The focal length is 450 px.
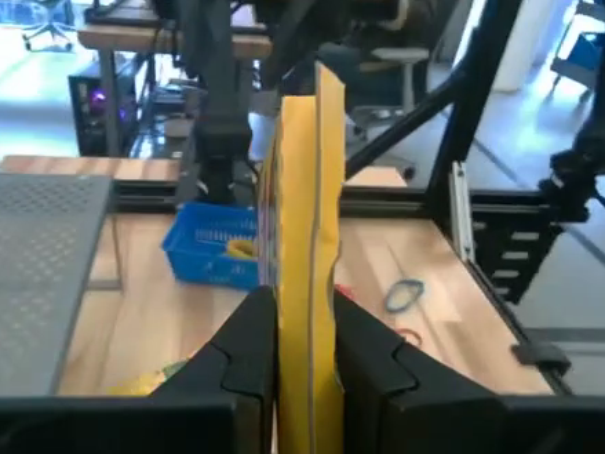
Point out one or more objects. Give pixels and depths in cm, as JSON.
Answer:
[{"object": "yellow crayon box", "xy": [309, 182], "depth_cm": 8.1}]

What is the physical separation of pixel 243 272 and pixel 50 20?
4142 millimetres

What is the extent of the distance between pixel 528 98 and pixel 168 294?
4449 millimetres

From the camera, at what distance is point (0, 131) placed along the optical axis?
2482 millimetres

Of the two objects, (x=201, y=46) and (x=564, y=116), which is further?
(x=564, y=116)

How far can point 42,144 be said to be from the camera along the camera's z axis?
2415mm

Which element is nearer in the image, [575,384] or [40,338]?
[40,338]

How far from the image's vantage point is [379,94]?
87.45 inches

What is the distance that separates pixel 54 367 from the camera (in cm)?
26.0

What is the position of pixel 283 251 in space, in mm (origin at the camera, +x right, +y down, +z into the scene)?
(-4, 4, 81)

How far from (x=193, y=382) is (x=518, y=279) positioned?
907 millimetres

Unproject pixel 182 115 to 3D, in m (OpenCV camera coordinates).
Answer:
(-0.716, -0.664, 2.595)

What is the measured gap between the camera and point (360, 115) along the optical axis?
2.271 meters

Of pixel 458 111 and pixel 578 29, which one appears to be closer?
pixel 458 111

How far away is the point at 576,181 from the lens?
78.3 cm

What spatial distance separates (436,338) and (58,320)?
1.369 ft

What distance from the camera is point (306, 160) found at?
0.081 meters

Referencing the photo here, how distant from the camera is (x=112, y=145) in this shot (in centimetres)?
195.2
